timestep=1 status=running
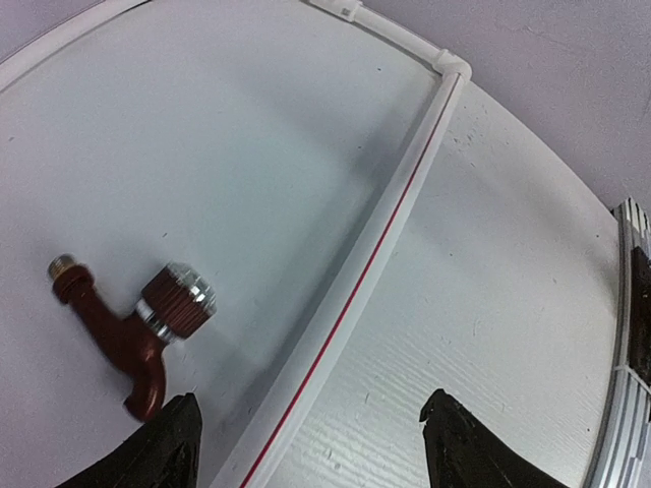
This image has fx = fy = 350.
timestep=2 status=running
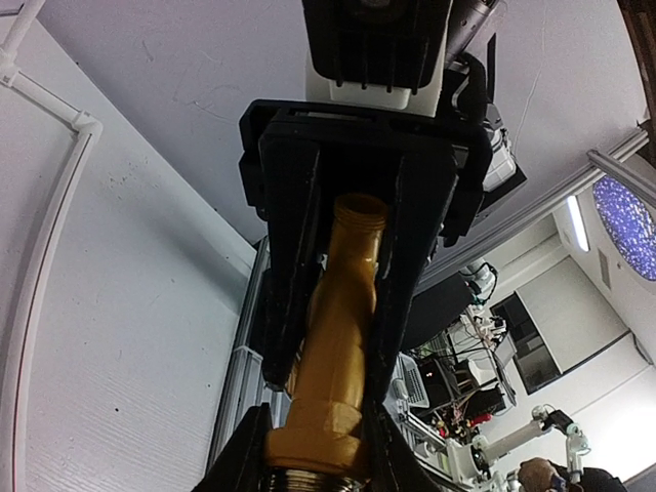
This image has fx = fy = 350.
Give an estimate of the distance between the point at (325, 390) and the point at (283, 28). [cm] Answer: 60.4 centimeters.
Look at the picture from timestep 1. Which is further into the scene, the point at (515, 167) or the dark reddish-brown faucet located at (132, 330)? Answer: The point at (515, 167).
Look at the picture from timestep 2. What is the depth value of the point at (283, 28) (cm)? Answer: 52.6 centimeters.
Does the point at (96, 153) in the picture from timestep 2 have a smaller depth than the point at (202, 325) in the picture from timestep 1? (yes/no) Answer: No.
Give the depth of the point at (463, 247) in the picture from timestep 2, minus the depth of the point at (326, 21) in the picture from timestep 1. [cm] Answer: 35.3 centimeters.
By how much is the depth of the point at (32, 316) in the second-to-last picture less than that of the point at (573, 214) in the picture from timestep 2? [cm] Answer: 382.9 centimeters.
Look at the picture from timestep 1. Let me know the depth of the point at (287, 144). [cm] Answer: 28.0 centimeters.
